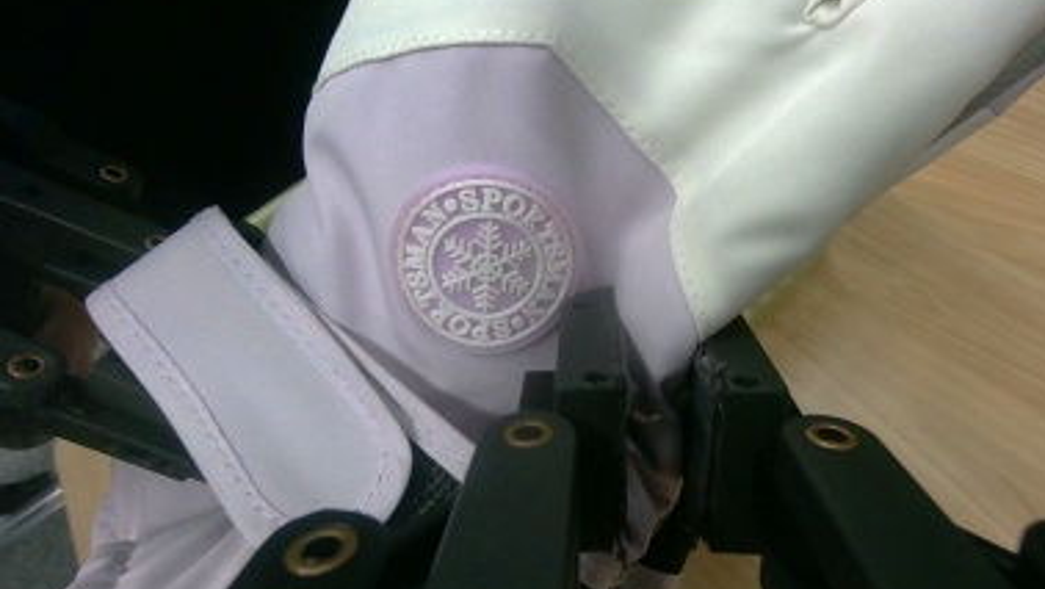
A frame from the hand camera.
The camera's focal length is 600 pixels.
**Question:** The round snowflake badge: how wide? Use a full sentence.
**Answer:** The physical width of the round snowflake badge comes out to 2.6 centimetres.

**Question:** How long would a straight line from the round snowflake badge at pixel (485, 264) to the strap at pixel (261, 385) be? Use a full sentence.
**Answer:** The direct distance between the round snowflake badge and the strap works out to 3.7 centimetres.

